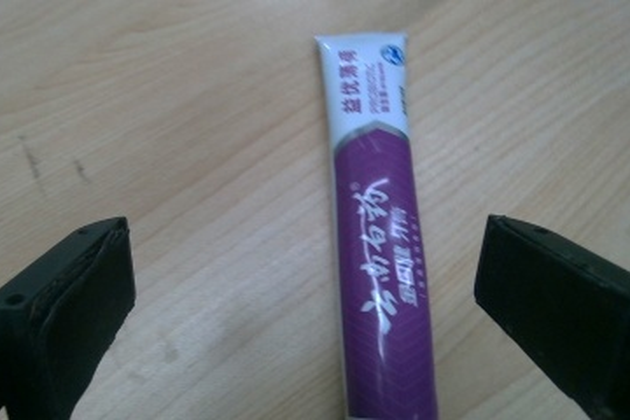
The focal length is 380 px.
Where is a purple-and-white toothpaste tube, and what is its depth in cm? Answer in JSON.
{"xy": [384, 301], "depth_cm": 13.1}
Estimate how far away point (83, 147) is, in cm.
19.5
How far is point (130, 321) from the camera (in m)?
0.161
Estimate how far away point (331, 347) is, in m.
0.150
